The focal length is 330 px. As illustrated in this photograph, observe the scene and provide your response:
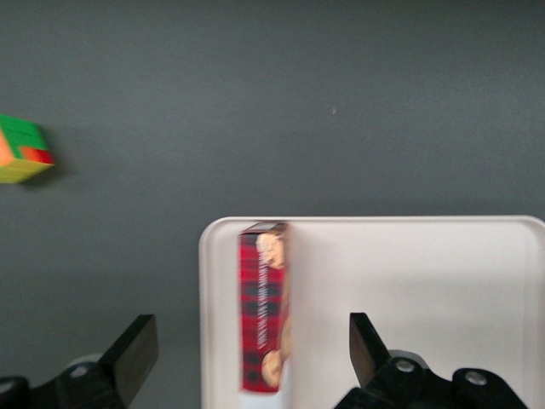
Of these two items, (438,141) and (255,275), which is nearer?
(255,275)

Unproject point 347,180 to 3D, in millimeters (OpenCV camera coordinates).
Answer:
(79, -31, 360)

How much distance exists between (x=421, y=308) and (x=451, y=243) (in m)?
0.077

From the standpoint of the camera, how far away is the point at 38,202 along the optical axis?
0.377 metres

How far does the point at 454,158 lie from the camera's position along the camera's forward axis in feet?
1.144

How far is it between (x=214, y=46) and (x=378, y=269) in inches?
11.90

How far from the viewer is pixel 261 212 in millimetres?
361

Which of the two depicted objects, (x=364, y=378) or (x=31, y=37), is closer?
(x=364, y=378)

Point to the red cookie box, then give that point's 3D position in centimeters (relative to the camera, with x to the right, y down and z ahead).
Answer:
[261,308], at (-1.1, 8.3, 27.6)

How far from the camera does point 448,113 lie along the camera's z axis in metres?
0.347

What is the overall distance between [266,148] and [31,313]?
1.095ft

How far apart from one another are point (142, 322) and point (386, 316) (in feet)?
0.955

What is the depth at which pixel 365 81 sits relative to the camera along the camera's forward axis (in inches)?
13.82

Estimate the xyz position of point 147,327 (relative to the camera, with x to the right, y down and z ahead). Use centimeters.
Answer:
(-5.4, 5.0, 13.9)

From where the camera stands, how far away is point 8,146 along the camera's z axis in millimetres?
330

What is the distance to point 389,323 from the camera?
0.359 meters

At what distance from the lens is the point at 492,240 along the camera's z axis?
34.5 cm

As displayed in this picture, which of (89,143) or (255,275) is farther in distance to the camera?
(89,143)
